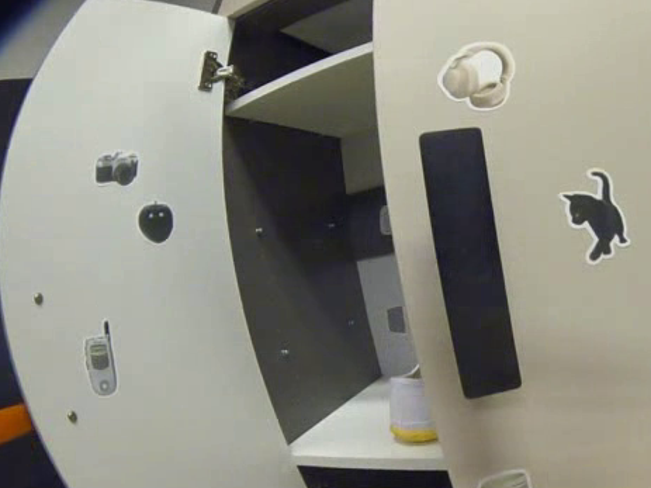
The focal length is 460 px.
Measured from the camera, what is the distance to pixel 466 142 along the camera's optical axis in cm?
24.7

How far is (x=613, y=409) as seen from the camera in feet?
0.70

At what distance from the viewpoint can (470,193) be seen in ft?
0.80

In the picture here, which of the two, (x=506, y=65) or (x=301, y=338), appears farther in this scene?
(x=301, y=338)

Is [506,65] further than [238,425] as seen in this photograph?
No

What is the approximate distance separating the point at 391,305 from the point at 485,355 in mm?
451

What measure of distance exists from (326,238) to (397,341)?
0.21 meters

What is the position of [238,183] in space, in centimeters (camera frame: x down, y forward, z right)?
(-8.5, 54.0, -11.2)

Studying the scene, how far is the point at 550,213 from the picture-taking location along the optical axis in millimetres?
234

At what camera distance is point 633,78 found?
225mm

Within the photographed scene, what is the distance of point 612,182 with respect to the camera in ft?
0.74

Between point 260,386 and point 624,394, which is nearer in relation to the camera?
point 624,394

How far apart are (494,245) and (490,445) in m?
0.14

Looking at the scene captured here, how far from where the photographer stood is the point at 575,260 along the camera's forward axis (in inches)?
8.97

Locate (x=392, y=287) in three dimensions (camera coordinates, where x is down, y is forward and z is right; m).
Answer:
(0.077, 0.685, 0.106)

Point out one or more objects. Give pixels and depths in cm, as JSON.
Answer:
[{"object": "shoe cabinet", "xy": [338, 242], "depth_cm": 68.9}]

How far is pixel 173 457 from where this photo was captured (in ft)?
1.13

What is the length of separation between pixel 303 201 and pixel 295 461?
0.38m
